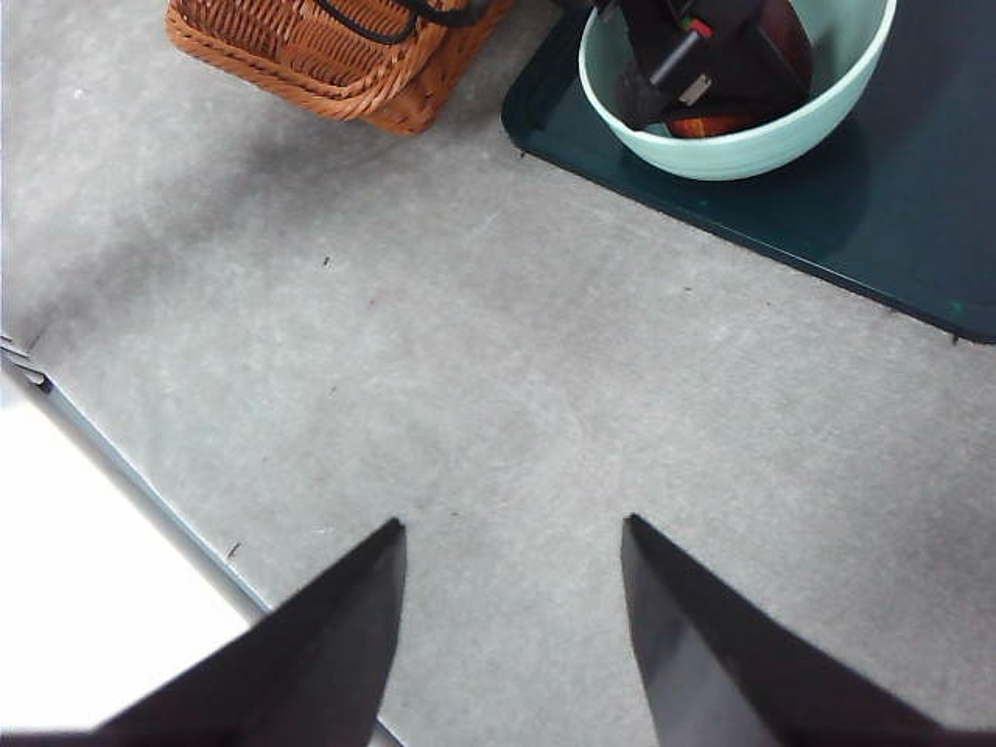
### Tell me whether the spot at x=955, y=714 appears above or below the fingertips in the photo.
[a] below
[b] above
[a] below

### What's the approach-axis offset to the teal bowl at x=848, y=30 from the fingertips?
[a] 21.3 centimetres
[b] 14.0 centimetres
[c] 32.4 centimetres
[a] 21.3 centimetres

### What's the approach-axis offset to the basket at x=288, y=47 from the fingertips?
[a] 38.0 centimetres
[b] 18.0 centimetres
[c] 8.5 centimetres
[a] 38.0 centimetres

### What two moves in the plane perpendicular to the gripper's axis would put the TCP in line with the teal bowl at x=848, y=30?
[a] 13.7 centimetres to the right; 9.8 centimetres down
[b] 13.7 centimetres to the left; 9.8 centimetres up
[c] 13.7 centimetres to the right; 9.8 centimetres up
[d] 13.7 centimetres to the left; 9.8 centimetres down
[c] 13.7 centimetres to the right; 9.8 centimetres up

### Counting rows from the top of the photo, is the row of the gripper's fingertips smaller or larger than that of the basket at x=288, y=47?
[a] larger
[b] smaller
[a] larger

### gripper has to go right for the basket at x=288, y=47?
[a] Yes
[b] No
[b] No

